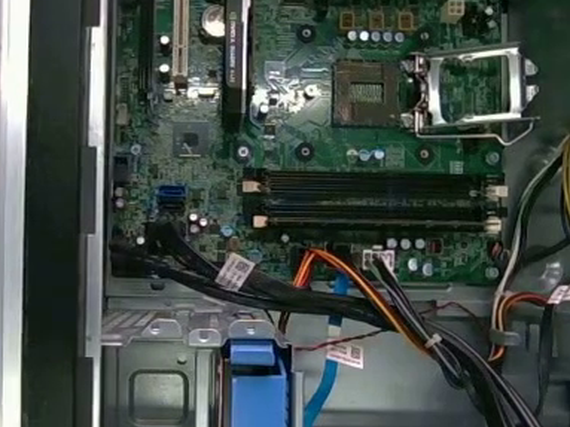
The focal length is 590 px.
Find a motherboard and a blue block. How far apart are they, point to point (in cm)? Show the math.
Motherboard: pixel (273, 15), depth ≈ 37.4 cm
Blue block: pixel (259, 395), depth ≈ 22.6 cm
Difference across the image ≈ 20.5 cm
Depth difference = 37.4 − 22.6 = 14.8 cm
Distance = √(difference across the image² + depth difference²) = √(20.5² + 14.8²) = 25.3 cm
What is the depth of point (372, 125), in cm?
37.0
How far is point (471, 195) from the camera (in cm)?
36.3
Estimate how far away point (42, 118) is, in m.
0.211
